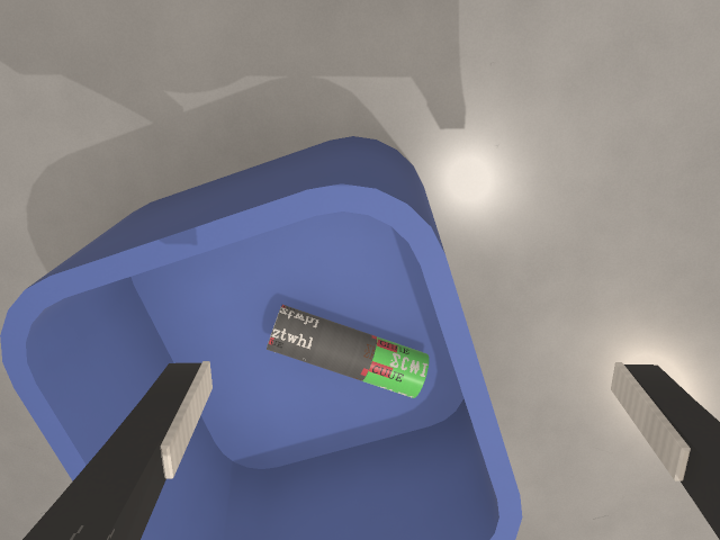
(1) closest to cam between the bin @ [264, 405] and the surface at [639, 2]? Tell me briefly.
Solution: The surface at [639, 2] is closer to the camera.
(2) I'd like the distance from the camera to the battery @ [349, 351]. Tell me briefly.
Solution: About 259 mm from the camera.
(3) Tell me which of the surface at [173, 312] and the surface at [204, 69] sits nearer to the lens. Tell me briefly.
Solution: Looks like the surface at [204, 69].
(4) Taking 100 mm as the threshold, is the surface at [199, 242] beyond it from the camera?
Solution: yep
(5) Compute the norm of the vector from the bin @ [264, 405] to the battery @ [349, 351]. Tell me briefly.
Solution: I get 62 mm.
